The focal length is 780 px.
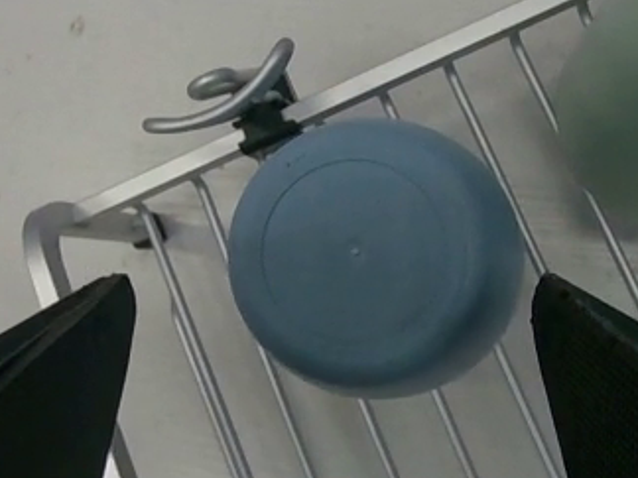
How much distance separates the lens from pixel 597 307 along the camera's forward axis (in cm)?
12.1

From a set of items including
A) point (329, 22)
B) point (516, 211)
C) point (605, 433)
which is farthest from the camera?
point (329, 22)

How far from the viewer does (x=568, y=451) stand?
128mm

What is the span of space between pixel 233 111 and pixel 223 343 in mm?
143

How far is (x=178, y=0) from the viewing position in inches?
12.88

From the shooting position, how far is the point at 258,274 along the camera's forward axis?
0.156 m

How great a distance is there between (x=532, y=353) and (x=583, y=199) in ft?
0.199

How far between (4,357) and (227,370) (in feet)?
0.710

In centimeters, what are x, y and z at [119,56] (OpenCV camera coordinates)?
(-8.6, -7.9, 33.2)

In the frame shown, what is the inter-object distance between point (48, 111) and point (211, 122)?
16.8 cm

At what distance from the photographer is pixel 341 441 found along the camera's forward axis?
0.305m

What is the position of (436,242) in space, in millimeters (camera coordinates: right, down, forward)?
(22, 1, 148)

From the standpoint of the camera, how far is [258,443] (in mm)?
313

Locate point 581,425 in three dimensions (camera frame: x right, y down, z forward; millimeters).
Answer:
(40, 28, 119)

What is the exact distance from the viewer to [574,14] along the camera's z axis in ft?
0.959

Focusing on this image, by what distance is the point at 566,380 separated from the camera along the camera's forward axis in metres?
0.127

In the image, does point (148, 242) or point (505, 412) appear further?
point (148, 242)

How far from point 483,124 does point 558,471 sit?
13.2 cm

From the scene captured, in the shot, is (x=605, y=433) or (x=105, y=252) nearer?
(x=605, y=433)

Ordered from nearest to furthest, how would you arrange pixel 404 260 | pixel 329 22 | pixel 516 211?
pixel 404 260 < pixel 516 211 < pixel 329 22

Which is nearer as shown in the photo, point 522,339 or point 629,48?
point 629,48

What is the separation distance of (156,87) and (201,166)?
0.095m

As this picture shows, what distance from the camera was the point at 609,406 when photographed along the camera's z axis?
106 mm
